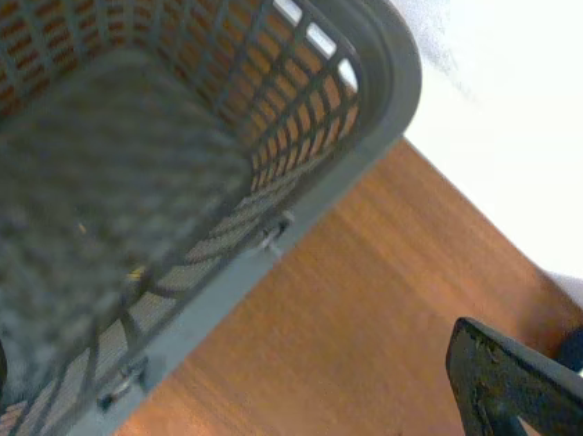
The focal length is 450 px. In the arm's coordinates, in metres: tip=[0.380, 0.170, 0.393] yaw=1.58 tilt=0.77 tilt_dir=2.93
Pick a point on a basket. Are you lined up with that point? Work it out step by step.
Basket: pixel (76, 101)
Going straight down, the gripper lands at: (172, 333)
Offset right in the image ≈ -0.093 m
Offset up in the image ≈ 0.234 m
Image right, in the arm's axes = (cos(yaw), sin(yaw)) = (cos(1.58), sin(1.58)) = (-0.009, 1.000)
Image up, in the arm's axes = (-sin(yaw), cos(yaw)) = (-1.000, -0.009)
Move = offset right × image right + offset up × image up = -0.093 × (-0.009, 1.000) + 0.234 × (-1.000, -0.009) = (-0.233, -0.095) m
Target = tip + move = (0.380, 0.170) + (-0.233, -0.095) = (0.147, 0.075) m
Distance to move = √((-0.233)² + (-0.095)²) = 0.252 m
Lined up (within 0.02 m)? 0.252 ≥ 0.02, so no
